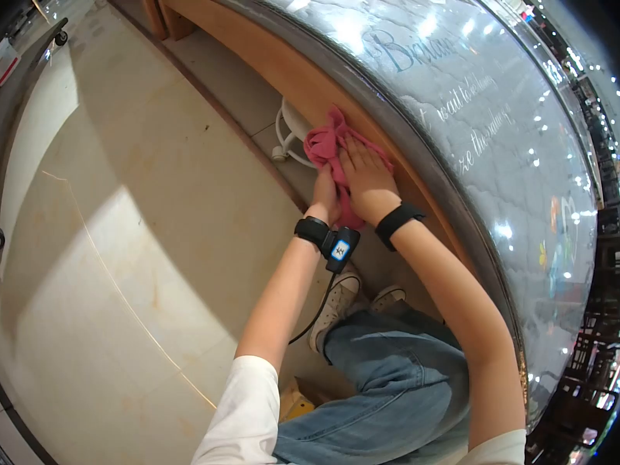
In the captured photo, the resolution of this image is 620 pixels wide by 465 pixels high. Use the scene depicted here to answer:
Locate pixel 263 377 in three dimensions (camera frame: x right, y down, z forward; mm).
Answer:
(-50, 159, 226)

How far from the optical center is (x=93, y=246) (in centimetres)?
52.2

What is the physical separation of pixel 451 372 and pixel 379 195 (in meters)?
0.25

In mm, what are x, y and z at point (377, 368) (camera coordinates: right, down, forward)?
(99, 191, 290)

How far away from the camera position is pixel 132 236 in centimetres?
56.3

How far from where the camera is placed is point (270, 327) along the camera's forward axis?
0.28 metres

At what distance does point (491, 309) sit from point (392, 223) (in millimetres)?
167

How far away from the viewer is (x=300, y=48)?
0.32 metres

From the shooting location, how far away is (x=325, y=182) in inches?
14.51

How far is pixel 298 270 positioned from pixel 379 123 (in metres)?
0.25

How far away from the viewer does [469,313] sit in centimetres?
21.3

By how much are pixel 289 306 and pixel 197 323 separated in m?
0.43

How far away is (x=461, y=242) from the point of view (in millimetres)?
326

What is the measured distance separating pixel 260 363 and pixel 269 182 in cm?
52.9

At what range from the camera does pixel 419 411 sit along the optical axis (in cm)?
21.2

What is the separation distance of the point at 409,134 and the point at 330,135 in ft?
0.39

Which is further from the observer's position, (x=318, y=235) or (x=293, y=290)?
(x=318, y=235)

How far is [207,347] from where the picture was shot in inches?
23.10

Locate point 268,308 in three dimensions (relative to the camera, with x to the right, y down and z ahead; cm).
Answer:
(-5.1, 9.5, 28.7)
